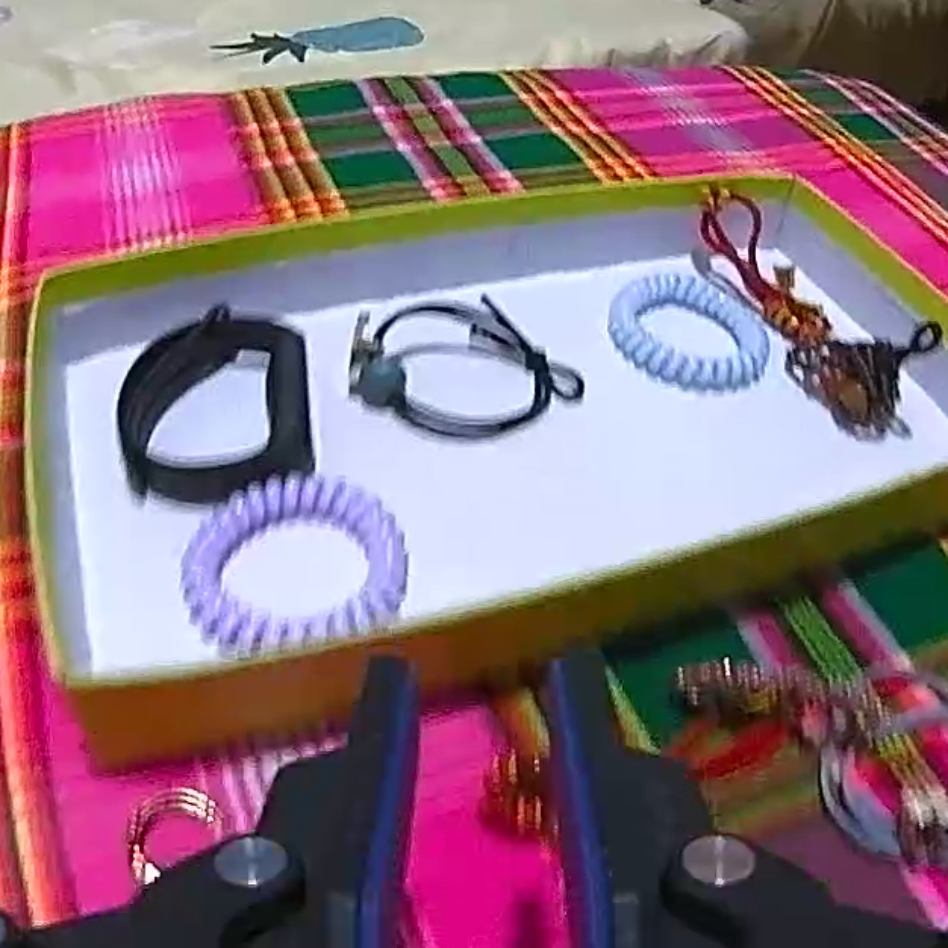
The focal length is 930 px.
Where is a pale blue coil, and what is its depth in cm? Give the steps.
Position in the image: (689, 333)
Endpoints: (614, 294), (769, 371)
Apparent size = √((769 − 614)² + (371 − 294)²) = 173 px
Physical size ≈ 5.7 cm
Depth = focal length × physical size / apparent size = 930 × 5.7 / 173 = 30.6 cm
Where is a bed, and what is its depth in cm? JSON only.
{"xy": [129, 8], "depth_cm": 76.3}
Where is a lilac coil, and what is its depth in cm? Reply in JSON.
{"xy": [296, 564], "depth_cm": 22.1}
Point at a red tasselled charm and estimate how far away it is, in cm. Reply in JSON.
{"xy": [789, 308], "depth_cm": 31.0}
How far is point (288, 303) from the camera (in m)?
0.29
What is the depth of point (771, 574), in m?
0.22
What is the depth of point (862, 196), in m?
0.41
